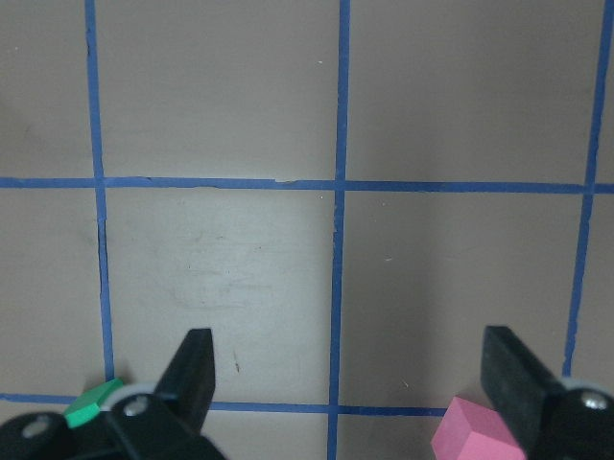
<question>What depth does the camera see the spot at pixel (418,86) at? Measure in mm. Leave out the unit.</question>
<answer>421</answer>
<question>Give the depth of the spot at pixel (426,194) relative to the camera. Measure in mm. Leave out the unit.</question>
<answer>437</answer>
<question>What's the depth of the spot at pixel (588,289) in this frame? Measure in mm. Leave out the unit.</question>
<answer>448</answer>
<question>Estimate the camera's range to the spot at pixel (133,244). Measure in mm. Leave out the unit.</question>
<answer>456</answer>
